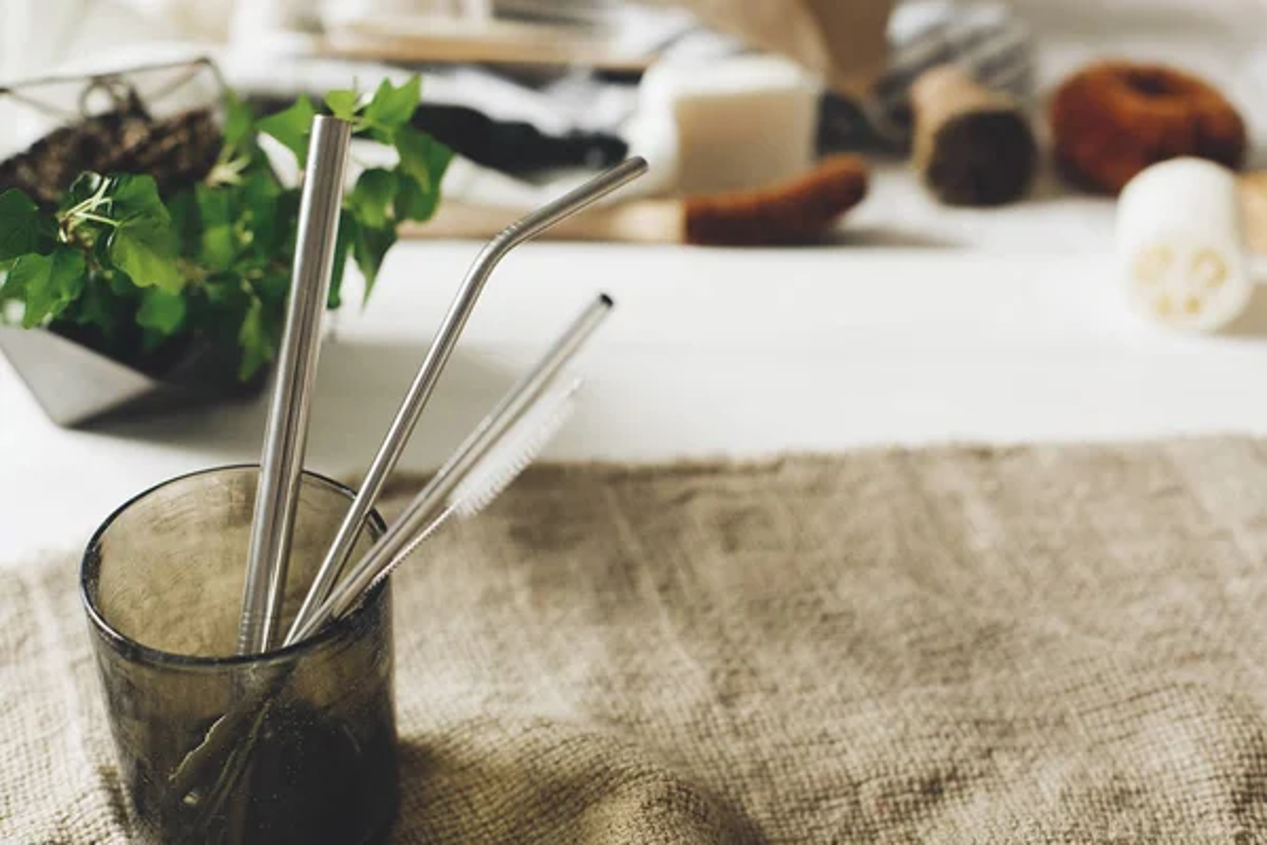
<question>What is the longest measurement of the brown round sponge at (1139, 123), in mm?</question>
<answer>88</answer>
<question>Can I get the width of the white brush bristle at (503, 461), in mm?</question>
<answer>10</answer>
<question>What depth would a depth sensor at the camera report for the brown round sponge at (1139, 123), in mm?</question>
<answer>949</answer>
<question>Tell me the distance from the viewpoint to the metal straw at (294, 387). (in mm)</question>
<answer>559</answer>
